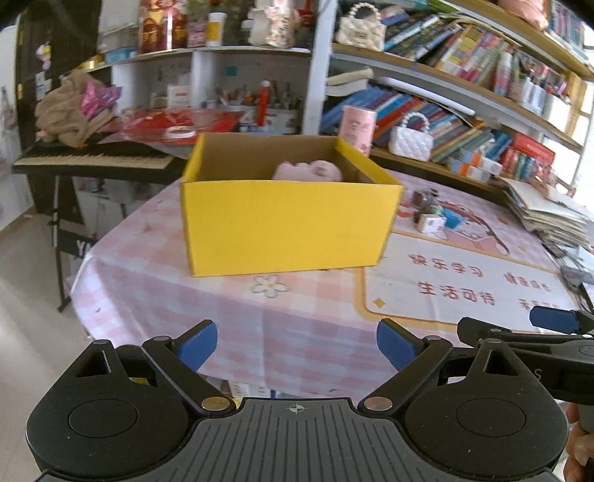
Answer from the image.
Give the depth of the pink plush toy seen at (307, 171) relative to the camera. Use a full sentence. The pink plush toy seen at (307, 171) has a depth from the camera of 39.7 centimeters.
Quick sanity check: pixel (172, 205) more than 79 centimeters out from the camera? Write 1 for yes and 0 for no. 0
I want to know how far the yellow cardboard box seen at (286, 219) is from the keyboard seen at (93, 159). Use a full sentence. The 3D distance between the yellow cardboard box seen at (286, 219) and the keyboard seen at (93, 159) comes to 67.1 centimeters.
The pink checked table seen at (316, 315) to the pink plush toy seen at (307, 171), how far? Use a full sentence. A string stretched from the pink checked table seen at (316, 315) to the pink plush toy seen at (307, 171) would measure 21.7 centimeters.
How far away does pixel (336, 95) sit from the point where this was shot? Use a full sentence. From where the picture was taken, pixel (336, 95) is about 68.8 centimeters away.
